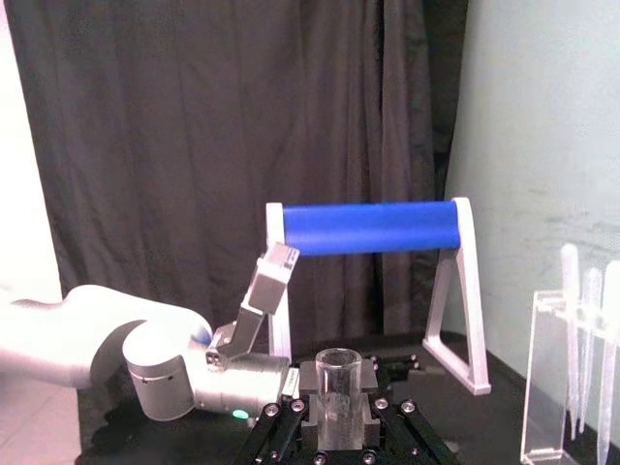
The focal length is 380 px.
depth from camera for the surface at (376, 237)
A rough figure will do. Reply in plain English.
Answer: Estimated at 535 mm.
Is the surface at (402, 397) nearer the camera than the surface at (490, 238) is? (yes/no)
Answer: yes
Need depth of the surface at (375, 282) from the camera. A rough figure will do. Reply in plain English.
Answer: 1035 mm, roughly.
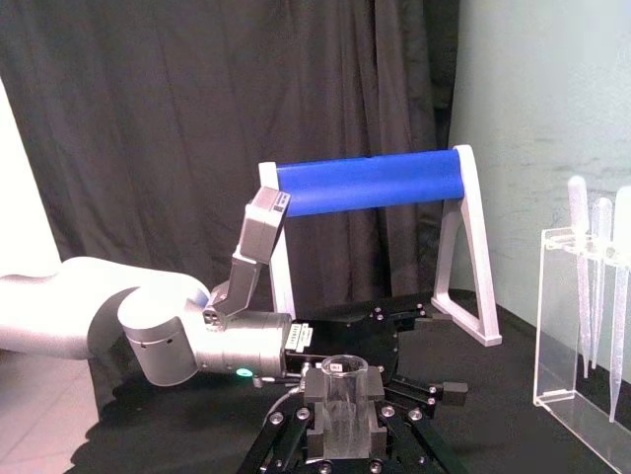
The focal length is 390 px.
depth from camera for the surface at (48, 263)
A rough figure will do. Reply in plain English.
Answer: Estimated at 1280 mm.
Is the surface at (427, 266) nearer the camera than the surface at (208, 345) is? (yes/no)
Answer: no
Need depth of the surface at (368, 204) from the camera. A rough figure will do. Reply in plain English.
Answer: 522 mm, roughly.
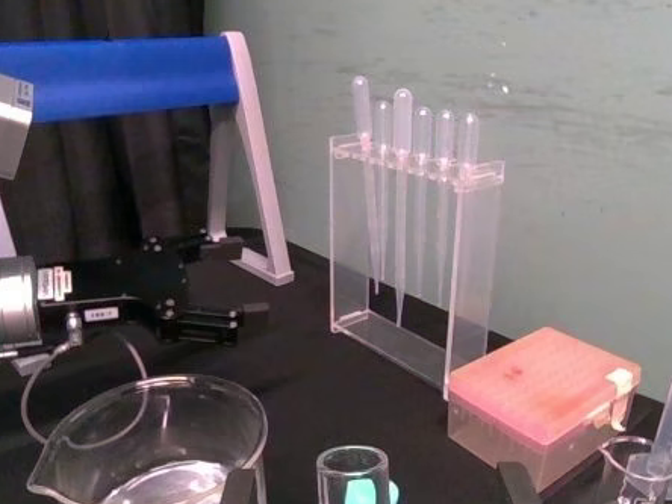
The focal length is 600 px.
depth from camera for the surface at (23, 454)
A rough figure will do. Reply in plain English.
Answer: Estimated at 421 mm.
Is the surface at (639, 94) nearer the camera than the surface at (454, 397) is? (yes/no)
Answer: no
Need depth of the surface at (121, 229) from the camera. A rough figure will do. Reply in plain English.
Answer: 1087 mm, roughly.
